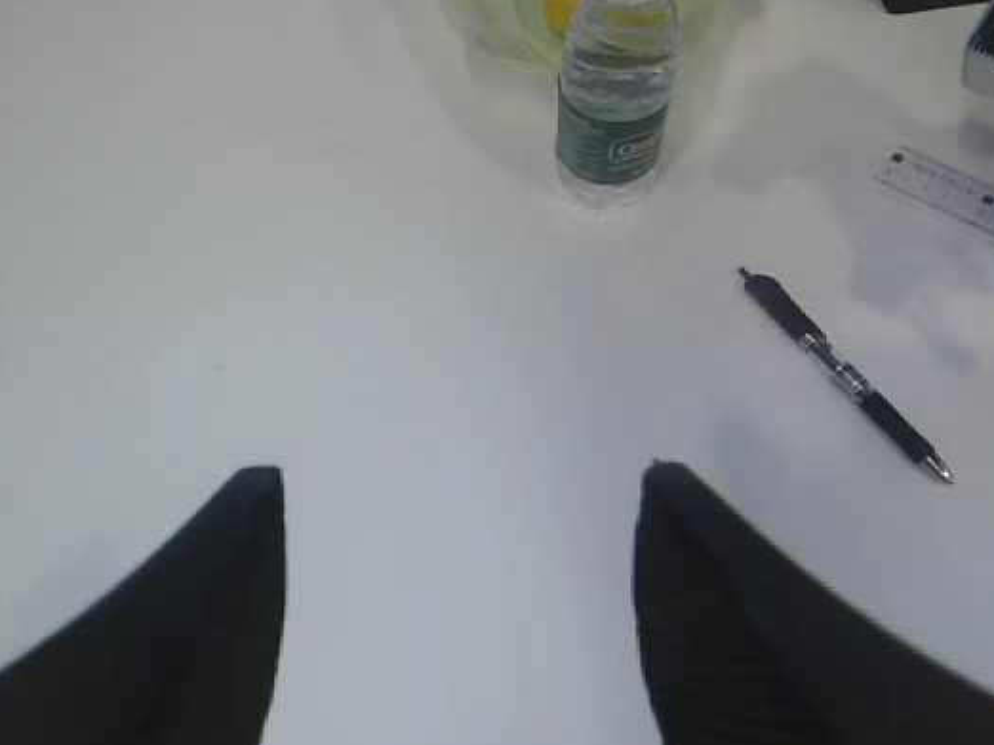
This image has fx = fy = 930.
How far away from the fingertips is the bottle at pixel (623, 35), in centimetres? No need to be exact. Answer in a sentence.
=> The gap between the jaw tips and the bottle at pixel (623, 35) is about 37 cm.
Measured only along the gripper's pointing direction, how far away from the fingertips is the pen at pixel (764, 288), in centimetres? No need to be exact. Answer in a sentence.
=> The remaining forward travel before the fingers are even with the pen at pixel (764, 288) is 38 cm.
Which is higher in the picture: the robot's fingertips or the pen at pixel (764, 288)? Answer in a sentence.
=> The pen at pixel (764, 288) is higher in the picture.
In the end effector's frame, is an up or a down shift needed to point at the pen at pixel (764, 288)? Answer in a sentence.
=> To aim directly at the pen at pixel (764, 288), the end effector must shift, in its own frame, down.
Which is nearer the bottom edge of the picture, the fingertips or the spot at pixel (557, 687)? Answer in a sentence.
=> The spot at pixel (557, 687) is closer to the bottom edge than the fingertips.
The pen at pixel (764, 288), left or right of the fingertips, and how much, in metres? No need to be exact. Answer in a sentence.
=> Taken left-right from the claw, the pen at pixel (764, 288) is located 0.17 m right.
